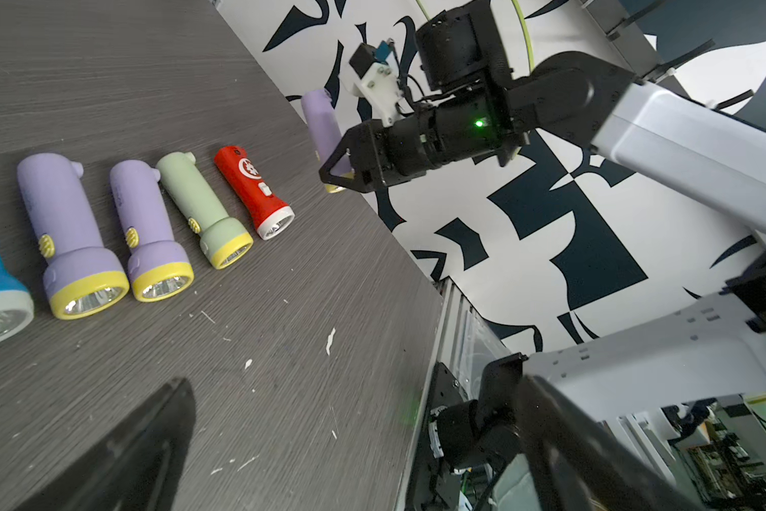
The gripper's remaining advance to be level with the flashlight at <85, 281> is 12.3 centimeters.
The side-to-side move that centers the gripper on the flashlight at <85, 281> is 18.1 centimeters to the left.
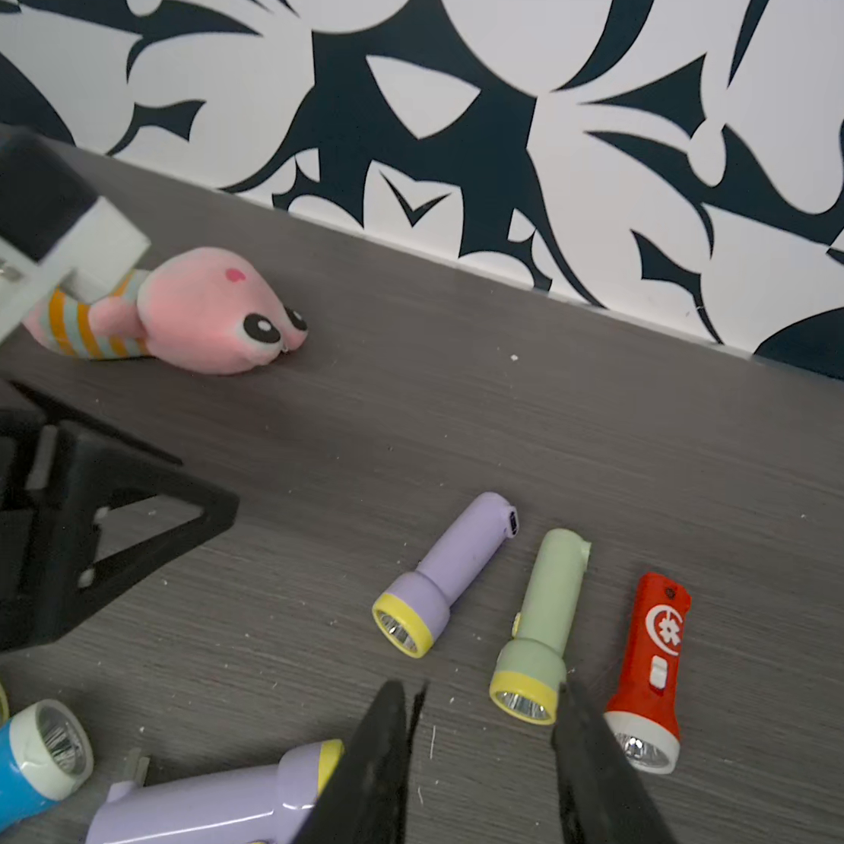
The gripper's remaining advance to be level with the red flashlight at <640, 707> is 14.0 centimeters.
The side-to-side move that centers the gripper on the blue flashlight at <27, 771> is 23.0 centimeters to the left.
